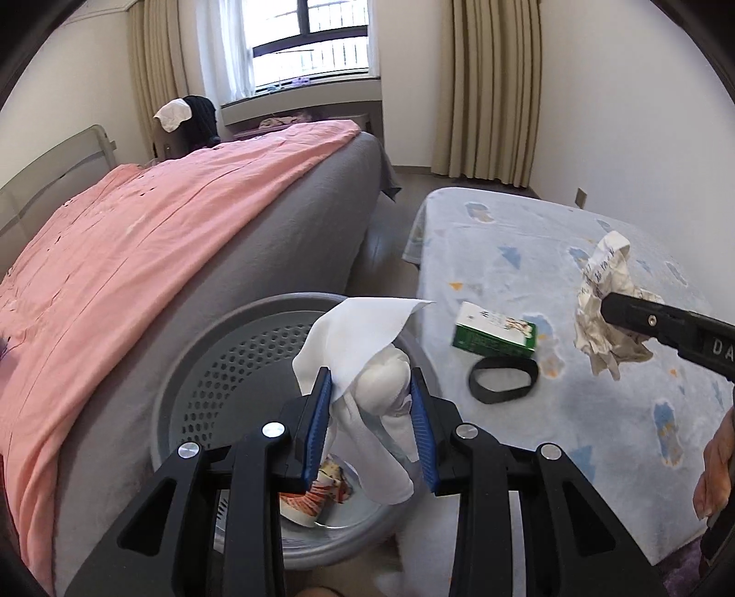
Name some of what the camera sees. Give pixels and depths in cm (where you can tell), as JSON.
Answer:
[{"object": "white tissue", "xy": [368, 363], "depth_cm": 10.5}, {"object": "window", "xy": [312, 41]}, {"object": "bed", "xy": [161, 257], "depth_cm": 30.1}, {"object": "pink cover", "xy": [115, 257]}, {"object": "printed wrapper", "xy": [317, 496], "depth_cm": 31.7}, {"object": "bin", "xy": [184, 366], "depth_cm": 24.5}]

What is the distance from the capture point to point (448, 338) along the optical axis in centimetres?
27.1

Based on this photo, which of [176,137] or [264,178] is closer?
[264,178]

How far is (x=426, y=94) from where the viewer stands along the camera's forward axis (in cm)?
144.6

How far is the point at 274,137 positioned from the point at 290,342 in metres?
0.792

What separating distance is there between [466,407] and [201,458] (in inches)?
8.11

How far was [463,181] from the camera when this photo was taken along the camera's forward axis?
5.738 feet

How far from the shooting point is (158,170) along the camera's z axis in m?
0.905

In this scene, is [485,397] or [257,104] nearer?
[485,397]

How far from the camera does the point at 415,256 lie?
0.656 meters

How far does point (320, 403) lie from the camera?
0.299ft

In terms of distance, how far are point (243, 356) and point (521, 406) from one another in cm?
30.2

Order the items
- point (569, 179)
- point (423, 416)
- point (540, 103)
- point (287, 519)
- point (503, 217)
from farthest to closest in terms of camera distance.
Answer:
1. point (540, 103)
2. point (569, 179)
3. point (503, 217)
4. point (287, 519)
5. point (423, 416)

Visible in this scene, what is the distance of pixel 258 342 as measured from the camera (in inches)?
12.49

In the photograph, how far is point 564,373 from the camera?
0.750 ft

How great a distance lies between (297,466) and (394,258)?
1161 mm

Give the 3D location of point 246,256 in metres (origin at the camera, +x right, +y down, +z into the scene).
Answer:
(-0.178, -0.083, 0.378)

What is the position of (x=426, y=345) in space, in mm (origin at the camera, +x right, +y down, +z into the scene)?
(55, 31, 269)
